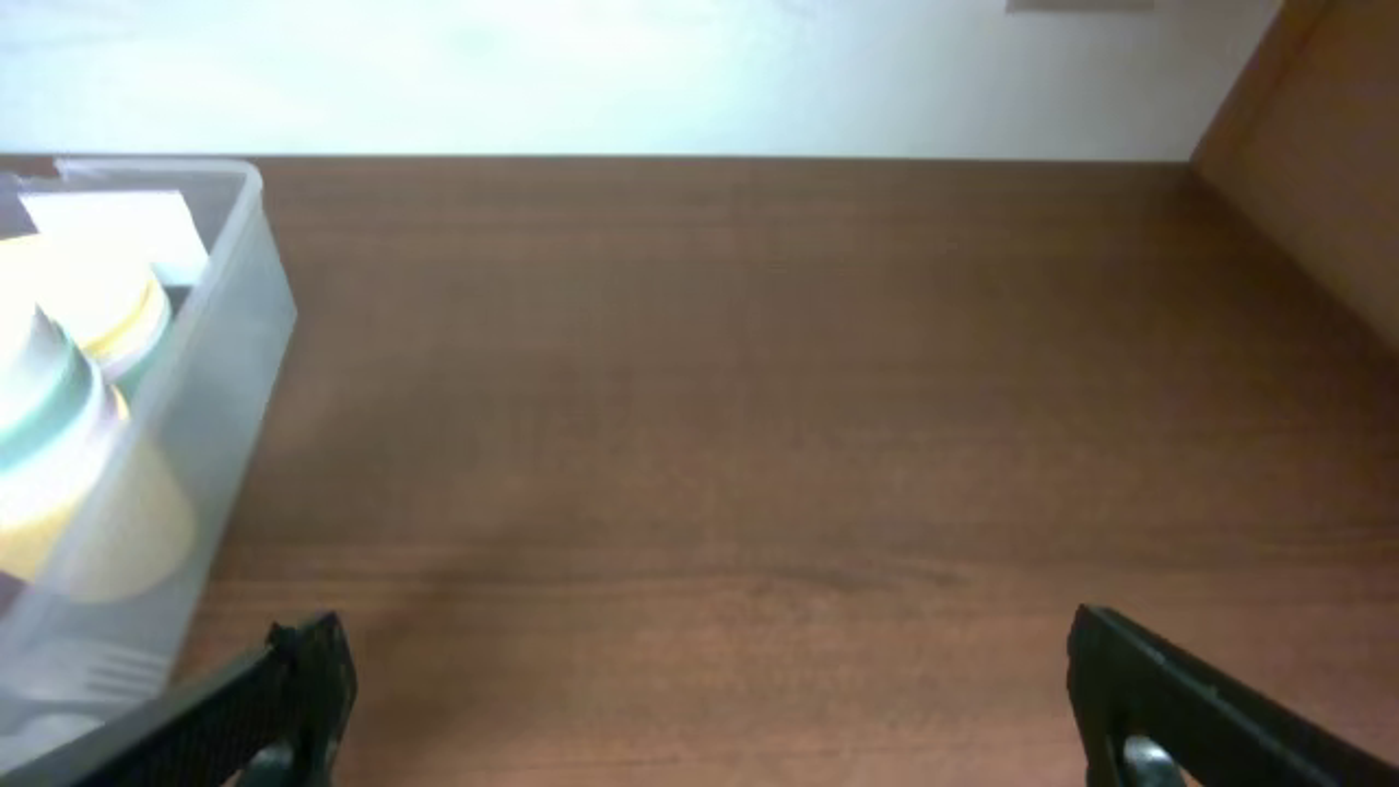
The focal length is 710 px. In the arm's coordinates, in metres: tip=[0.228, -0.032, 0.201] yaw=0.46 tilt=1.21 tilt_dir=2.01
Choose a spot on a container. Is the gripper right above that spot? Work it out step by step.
Container: pixel (95, 621)
Going straight down, the gripper lands: below the picture
Gap right in the picture ≈ -0.211 m
Gap up in the picture ≈ 0.077 m
Picture right, in the arm's axes = (cos(yaw), sin(yaw)) = (cos(0.46), sin(0.46)) = (0.896, 0.444)
Picture up, in the arm's axes = (-sin(yaw), cos(yaw)) = (-0.444, 0.896)
Move = gap right × picture right + gap up × picture up = -0.211 × (0.896, 0.444) + 0.077 × (-0.444, 0.896) = (-0.223, -0.025) m
Target = tip + move = (0.228, -0.032) + (-0.223, -0.025) = (0.005, -0.057) m
Distance to move = √((-0.223)² + (-0.025)²) = 0.224 m
Lined up (within 0.02 m)? 0.224 ≥ 0.02, so no
